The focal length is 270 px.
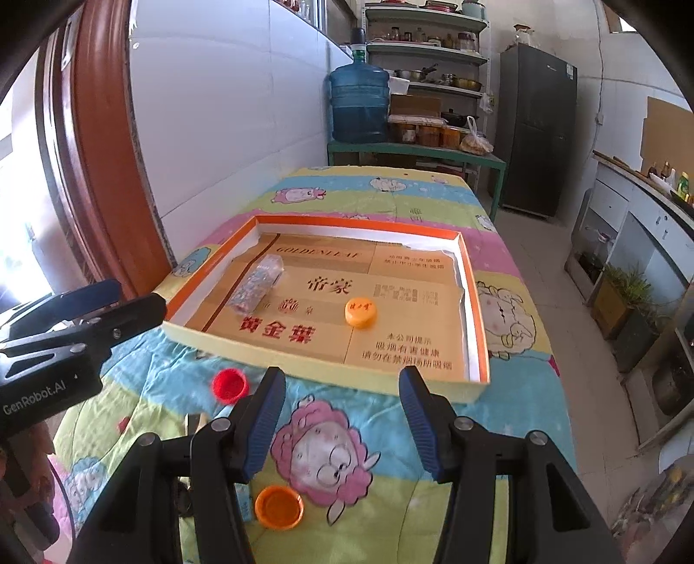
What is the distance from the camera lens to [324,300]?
0.273 m

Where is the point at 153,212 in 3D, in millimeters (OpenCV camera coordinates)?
(-274, -130, 294)

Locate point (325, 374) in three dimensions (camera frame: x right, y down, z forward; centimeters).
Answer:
(-1.4, 5.3, 19.5)

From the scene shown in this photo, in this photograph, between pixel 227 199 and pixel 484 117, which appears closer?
pixel 227 199

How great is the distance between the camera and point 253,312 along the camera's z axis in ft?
0.872

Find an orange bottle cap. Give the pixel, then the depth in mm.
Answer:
(361, 313), 244 mm

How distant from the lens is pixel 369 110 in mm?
954

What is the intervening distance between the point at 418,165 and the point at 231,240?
1777 millimetres

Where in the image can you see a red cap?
(230, 384)

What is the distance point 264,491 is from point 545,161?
8.103 ft

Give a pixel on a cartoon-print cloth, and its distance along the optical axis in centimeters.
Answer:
(390, 195), 51.9 centimeters

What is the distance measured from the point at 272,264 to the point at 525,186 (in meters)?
2.270

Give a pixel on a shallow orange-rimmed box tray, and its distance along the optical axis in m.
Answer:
[473, 304], 0.235 m

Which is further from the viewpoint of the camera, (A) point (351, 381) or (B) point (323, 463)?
(A) point (351, 381)

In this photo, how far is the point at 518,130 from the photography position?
1369mm

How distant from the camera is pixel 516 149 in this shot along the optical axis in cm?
147.6

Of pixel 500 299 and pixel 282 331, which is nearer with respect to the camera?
pixel 282 331

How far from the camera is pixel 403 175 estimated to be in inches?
25.39

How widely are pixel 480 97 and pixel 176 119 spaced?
2262 millimetres

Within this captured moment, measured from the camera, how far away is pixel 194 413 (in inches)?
7.16

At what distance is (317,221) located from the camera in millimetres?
364
